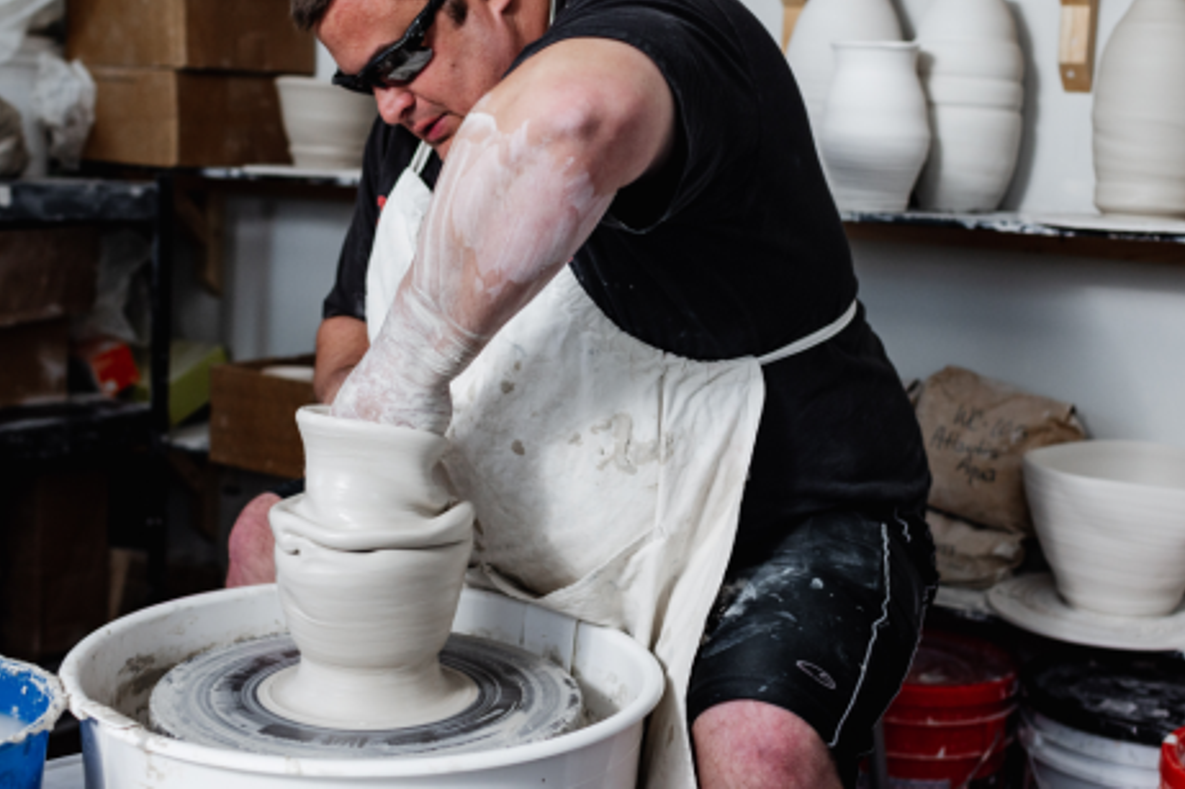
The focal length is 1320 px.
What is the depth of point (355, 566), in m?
1.119
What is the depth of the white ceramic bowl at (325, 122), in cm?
286.5
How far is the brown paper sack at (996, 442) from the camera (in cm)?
225.4
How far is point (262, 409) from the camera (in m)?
2.750
